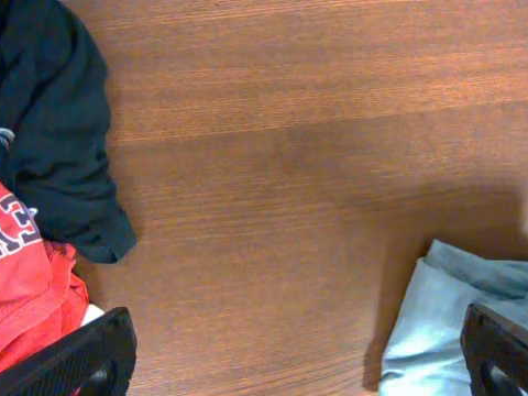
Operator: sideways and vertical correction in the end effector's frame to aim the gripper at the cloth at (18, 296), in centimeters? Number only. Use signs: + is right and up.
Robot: -22.0, -11.8
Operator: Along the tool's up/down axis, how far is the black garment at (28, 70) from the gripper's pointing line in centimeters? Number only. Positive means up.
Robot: 3.9
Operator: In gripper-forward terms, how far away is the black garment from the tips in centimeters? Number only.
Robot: 23.7
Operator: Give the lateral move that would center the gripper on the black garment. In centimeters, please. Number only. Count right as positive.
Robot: -22.5
